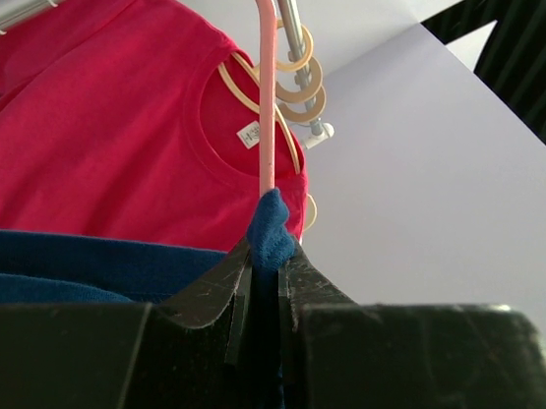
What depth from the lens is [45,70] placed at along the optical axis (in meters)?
0.415

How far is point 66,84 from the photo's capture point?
417 mm

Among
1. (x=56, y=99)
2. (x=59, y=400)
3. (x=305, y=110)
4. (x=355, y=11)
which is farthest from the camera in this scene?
(x=355, y=11)

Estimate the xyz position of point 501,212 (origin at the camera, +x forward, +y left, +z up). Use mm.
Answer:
(757, -461, -17)

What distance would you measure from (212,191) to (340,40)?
574 millimetres

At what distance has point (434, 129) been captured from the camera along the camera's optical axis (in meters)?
0.840

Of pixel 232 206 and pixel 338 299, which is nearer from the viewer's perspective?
pixel 338 299

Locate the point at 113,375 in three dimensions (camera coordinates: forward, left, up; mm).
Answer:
(31, 13, -14)

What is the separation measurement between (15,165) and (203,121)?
0.206m

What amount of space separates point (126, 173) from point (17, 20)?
19.1 centimetres

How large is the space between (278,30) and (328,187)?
42.3 centimetres

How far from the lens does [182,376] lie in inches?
1.90

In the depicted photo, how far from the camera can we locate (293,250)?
0.385ft

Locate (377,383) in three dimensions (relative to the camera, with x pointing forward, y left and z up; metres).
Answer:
(0.030, -0.008, -0.014)

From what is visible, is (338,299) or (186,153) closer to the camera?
(338,299)

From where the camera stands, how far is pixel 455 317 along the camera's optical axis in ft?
0.106

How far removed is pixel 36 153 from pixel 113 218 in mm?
105

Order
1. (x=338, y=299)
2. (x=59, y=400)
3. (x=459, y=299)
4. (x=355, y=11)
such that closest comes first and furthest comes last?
(x=59, y=400) → (x=338, y=299) → (x=459, y=299) → (x=355, y=11)

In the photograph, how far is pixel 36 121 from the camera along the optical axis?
408mm

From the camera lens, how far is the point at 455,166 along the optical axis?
80.5cm

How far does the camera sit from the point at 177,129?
0.465 metres

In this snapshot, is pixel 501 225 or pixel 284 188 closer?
pixel 284 188

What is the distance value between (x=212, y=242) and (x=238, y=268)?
0.379m
